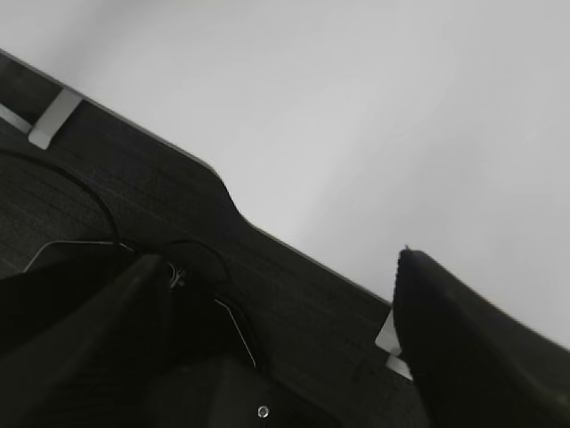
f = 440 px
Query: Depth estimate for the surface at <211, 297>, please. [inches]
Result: 41.5
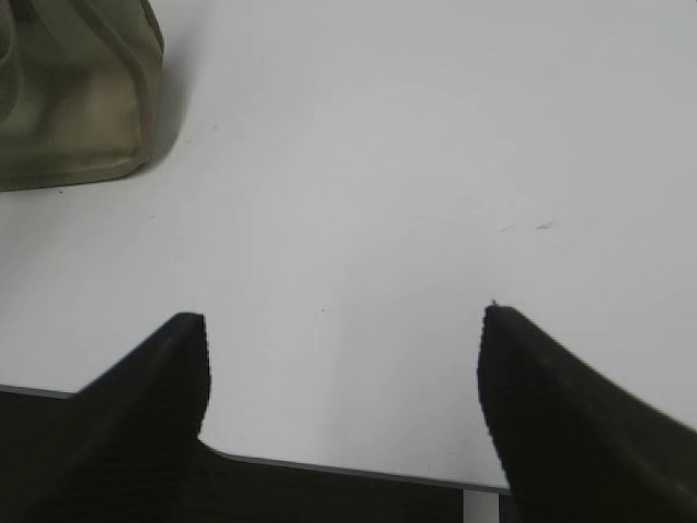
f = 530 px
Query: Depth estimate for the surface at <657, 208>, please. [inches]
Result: 15.3
